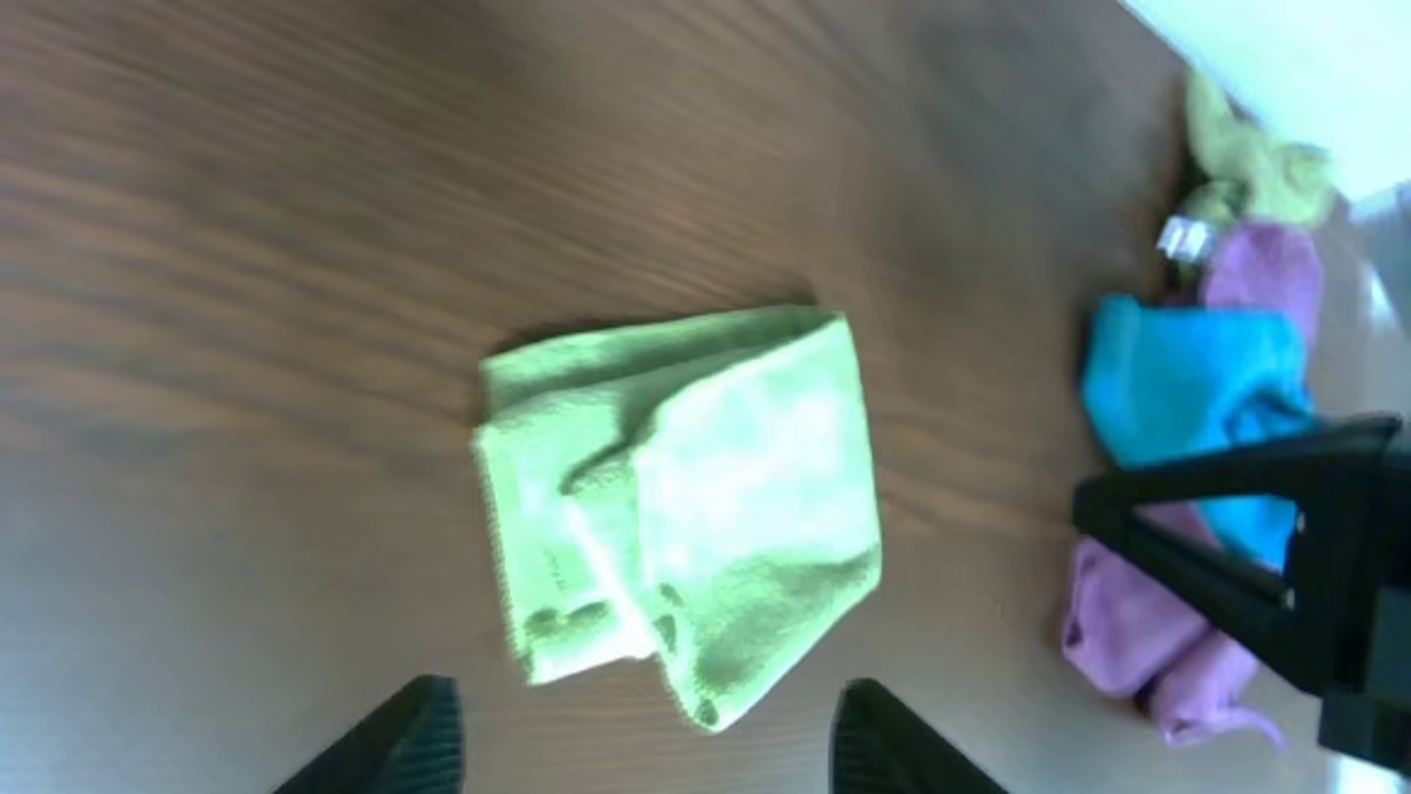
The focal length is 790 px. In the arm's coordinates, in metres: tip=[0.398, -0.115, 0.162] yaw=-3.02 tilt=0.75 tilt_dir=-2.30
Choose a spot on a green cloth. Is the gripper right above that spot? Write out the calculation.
Green cloth: at (673, 445)
Where the gripper would land: (302, 551)
Error right in the picture: about 0.111 m
Error up in the picture: about 0.033 m
Picture right, in the arm's axes = (cos(yaw), sin(yaw)) = (cos(-3.02), sin(-3.02)) = (-0.993, -0.121)
Picture up, in the arm's axes = (-sin(yaw), cos(yaw)) = (0.121, -0.993)
Move = error right * picture right + error up * picture up = 0.111 * (-0.993, -0.121) + 0.033 * (0.121, -0.993) = (-0.106, -0.046) m
New position = tip + move = (0.398, -0.115) + (-0.106, -0.046) = (0.292, -0.161) m
Length of the move = sqrt((-0.106)^2 + (-0.046)^2) = 0.116 m
Lined up (within 0.02 m)? 0.116 >= 0.02, so no
